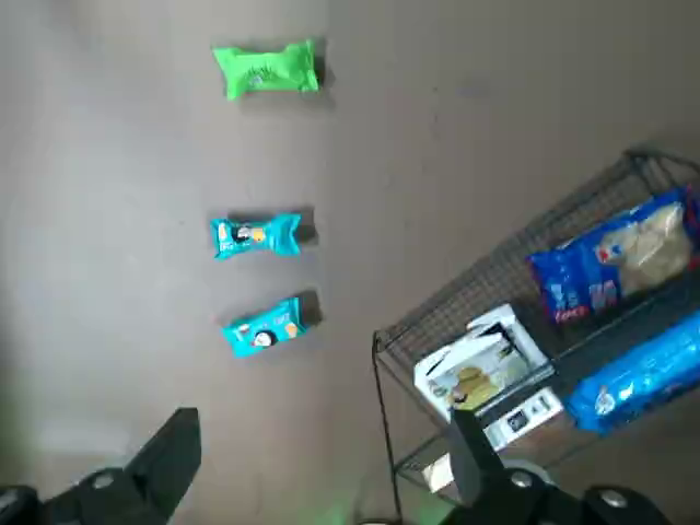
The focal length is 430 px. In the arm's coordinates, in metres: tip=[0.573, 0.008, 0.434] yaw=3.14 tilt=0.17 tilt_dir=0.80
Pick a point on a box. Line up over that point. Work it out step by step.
Box: pixel (481, 366)
Where the gripper would land: (383, 231)
Error right in the picture ≈ 0.129 m
Error up in the picture ≈ -0.165 m
Picture right, in the arm's axes = (cos(yaw), sin(yaw)) = (cos(3.14), sin(3.14)) = (-1.000, 0.002)
Picture up, in the arm's axes = (-sin(yaw), cos(yaw)) = (-0.002, -1.000)
Move = error right * picture right + error up * picture up = 0.129 * (-1.000, 0.002) + (-0.165) * (-0.002, -1.000) = (-0.129, 0.165) m
Goal = tip + move = (0.573, 0.008) + (-0.129, 0.165) = (0.444, 0.173) m
Distance to move = sqrt((-0.129)^2 + 0.165^2) = 0.209 m
Already lined up (within 0.02 m)? 0.209 >= 0.02, so no
